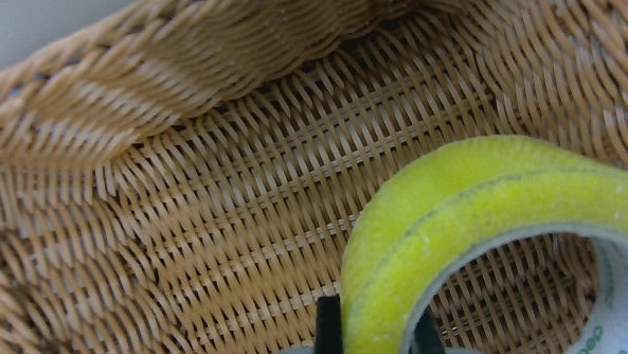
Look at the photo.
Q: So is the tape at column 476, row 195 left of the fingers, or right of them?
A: right
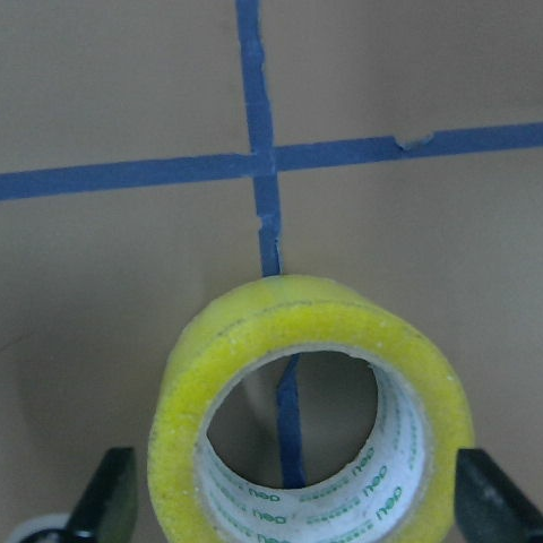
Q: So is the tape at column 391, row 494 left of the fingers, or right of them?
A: right
